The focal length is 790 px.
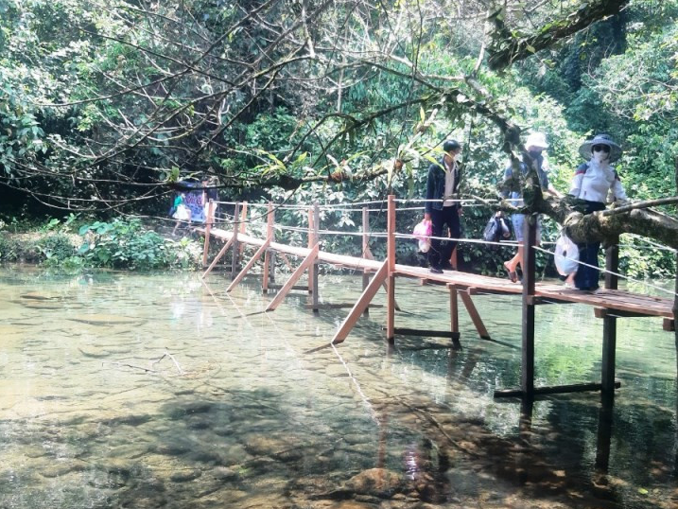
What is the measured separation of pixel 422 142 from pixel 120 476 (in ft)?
8.55

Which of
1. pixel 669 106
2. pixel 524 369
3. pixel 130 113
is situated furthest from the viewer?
pixel 130 113

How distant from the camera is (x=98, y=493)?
4139 mm

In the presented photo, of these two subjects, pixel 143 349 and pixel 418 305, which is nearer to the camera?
pixel 143 349

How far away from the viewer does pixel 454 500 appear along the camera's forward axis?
4.12m

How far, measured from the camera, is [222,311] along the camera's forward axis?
10301mm

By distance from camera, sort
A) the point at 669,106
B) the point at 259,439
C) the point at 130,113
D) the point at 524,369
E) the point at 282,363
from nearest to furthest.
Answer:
the point at 259,439
the point at 524,369
the point at 282,363
the point at 669,106
the point at 130,113

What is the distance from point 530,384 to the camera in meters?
6.14

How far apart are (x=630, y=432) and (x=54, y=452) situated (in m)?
3.75

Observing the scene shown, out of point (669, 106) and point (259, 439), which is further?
point (669, 106)

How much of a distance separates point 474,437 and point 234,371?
99.4 inches

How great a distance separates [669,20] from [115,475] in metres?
17.6

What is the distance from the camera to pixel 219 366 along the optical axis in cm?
715

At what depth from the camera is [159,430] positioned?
5.23 m

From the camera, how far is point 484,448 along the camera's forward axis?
4.97 m

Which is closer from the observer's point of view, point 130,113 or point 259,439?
point 259,439

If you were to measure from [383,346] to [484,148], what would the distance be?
23.9ft

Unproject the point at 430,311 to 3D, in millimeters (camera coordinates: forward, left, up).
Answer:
(11039, -1293, -805)

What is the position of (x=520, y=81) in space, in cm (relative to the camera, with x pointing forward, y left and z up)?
(1938, -452, 430)

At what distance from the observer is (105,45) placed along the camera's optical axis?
49.1ft

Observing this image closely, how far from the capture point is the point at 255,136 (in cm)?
1520

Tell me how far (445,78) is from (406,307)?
23.7 ft

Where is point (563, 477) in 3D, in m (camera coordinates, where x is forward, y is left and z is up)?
(4.48, -1.28, -1.27)
